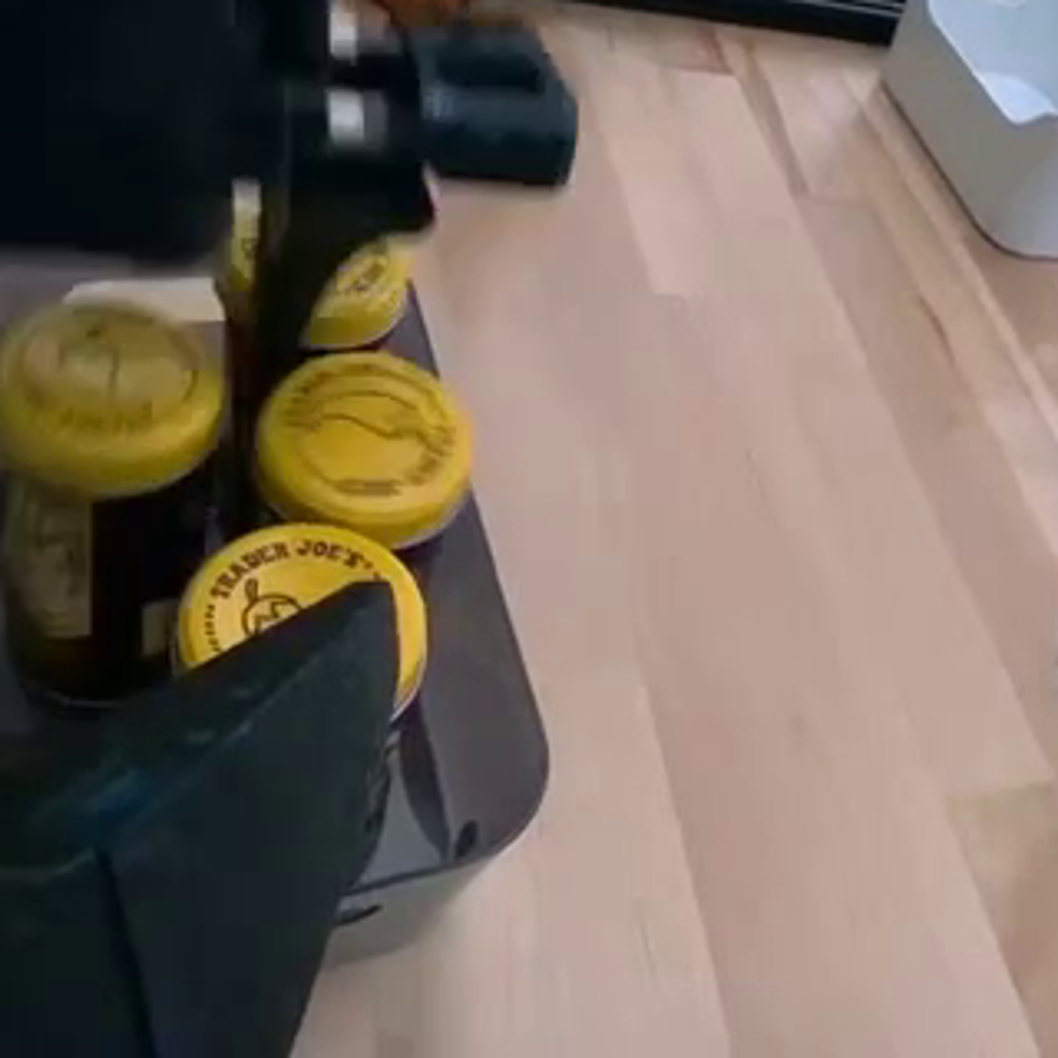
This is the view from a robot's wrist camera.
one of the yellow jars span across (mm):
49
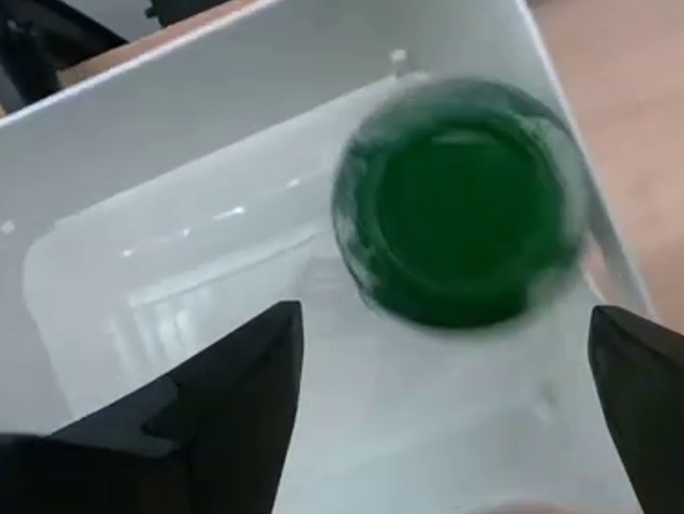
the green-lidded jar span across (mm):
46
